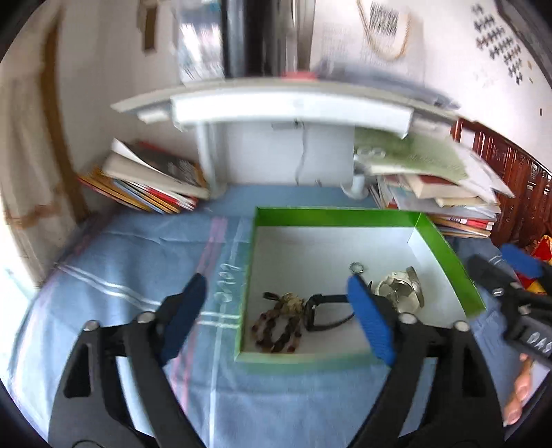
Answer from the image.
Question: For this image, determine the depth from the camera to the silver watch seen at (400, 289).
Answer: 9.3 in or so.

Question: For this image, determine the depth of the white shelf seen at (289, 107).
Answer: 6.9 in or so.

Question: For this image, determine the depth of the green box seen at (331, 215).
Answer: 11.6 in or so.

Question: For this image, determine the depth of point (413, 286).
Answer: 8.5 in or so.

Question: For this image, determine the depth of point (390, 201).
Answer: 13.3 in or so.

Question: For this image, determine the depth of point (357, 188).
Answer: 18.5 in or so.

